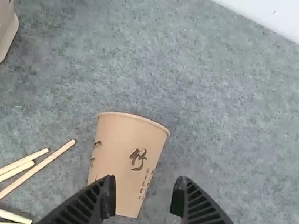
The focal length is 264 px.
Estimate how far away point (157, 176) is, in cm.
30.9
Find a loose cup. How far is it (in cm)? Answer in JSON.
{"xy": [128, 162], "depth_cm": 23.7}
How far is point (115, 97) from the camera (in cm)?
31.2
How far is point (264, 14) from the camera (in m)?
0.418
